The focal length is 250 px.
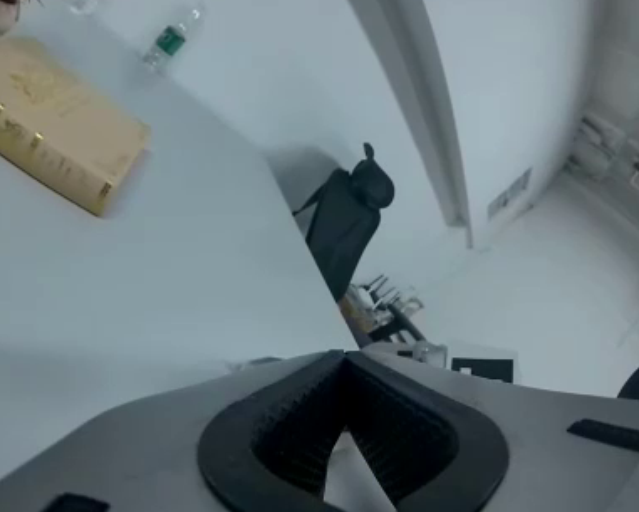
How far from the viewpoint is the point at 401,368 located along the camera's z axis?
0.09 m

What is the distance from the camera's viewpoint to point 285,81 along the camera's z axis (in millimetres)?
718

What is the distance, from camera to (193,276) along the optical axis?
0.28m

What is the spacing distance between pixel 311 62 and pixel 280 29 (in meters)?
0.15

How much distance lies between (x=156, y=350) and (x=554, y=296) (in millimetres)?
2945

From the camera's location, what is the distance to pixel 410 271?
234.9cm

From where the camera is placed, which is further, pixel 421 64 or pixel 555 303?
pixel 555 303

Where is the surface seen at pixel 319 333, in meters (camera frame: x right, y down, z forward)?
(-0.001, 0.130, 0.422)

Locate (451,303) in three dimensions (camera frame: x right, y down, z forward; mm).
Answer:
(1362, 511, 2438)

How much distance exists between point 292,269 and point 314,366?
404 millimetres

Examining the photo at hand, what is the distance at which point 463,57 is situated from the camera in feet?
2.27

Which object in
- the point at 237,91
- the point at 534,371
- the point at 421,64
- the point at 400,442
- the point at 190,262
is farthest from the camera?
the point at 534,371

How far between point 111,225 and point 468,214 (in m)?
2.07

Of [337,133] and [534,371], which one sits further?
[534,371]

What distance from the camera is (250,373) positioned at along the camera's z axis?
85mm

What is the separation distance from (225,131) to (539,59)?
1531 millimetres

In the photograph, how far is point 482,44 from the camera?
663mm

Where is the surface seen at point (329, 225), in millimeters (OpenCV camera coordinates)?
(35, -105, 881)

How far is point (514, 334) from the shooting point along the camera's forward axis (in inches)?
79.61

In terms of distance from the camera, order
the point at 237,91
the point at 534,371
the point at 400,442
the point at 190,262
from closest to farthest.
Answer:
the point at 400,442 → the point at 190,262 → the point at 237,91 → the point at 534,371

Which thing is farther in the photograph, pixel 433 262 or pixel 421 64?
pixel 433 262

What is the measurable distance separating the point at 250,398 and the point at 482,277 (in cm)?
283.8

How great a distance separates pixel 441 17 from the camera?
0.55 m
